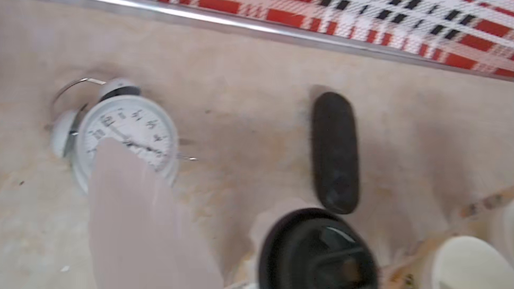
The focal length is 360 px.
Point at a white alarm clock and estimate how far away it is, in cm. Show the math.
Location: (126, 117)
Endpoints: (51, 137), (175, 126)
Size in the image = sqrt((175 - 51)^2 + (137 - 126)^2) = 124 px
True size ≈ 12.5 cm
Distance from the camera = focal length * true size / size in the image = 360 * 12.5 / 124 = 36.3 cm
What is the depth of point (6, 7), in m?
0.454
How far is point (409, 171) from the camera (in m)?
0.529
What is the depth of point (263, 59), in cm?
54.0
